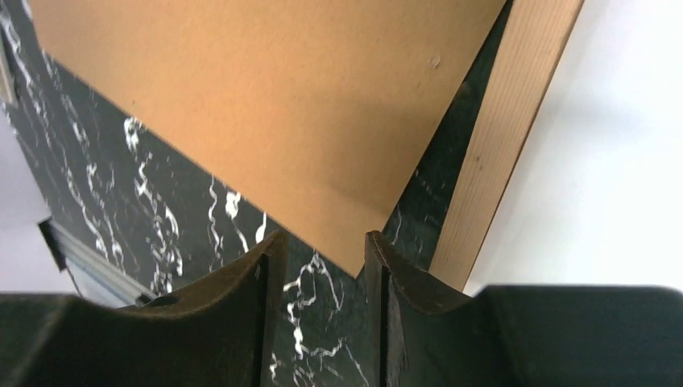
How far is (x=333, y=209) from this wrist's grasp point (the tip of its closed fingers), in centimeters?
3.7

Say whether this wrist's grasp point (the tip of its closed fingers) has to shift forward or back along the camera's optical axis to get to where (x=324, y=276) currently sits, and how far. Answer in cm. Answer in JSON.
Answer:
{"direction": "forward", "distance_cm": 6.7}

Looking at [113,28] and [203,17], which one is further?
[113,28]

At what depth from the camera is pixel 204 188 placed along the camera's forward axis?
24.4 cm

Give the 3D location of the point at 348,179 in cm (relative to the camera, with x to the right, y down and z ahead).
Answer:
(0.3, -0.9, 16.9)

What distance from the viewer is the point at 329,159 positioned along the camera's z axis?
0.170 metres

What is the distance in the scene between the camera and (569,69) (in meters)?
0.109

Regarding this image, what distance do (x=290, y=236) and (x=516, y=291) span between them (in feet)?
0.622

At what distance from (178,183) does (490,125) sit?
0.227m

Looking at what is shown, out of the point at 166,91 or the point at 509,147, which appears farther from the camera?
the point at 166,91

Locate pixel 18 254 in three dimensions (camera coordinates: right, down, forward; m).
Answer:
(-0.449, 0.079, 0.480)

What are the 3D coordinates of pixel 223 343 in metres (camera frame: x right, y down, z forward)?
(-0.023, 0.029, 0.069)

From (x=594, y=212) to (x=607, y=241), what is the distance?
12 mm

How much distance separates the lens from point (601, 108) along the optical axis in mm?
109

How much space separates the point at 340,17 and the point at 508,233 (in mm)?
110

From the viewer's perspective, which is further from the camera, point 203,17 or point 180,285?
point 180,285

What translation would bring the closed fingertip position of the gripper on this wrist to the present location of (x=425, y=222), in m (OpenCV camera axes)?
(0.046, -0.006, 0.011)

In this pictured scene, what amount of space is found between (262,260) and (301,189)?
0.284ft

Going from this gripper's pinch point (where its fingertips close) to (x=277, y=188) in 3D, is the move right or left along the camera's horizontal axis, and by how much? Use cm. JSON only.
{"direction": "left", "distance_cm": 2.9}

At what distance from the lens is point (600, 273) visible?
0.131 m

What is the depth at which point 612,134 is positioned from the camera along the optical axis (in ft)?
0.362

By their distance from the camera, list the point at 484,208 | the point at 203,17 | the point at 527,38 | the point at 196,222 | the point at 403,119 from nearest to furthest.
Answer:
the point at 527,38
the point at 484,208
the point at 403,119
the point at 203,17
the point at 196,222

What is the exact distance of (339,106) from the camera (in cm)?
15.4

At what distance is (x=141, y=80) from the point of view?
0.732 ft

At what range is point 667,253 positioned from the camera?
117 mm

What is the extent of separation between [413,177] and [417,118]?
0.028m

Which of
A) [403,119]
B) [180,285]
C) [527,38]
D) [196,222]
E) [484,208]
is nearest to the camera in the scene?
[527,38]
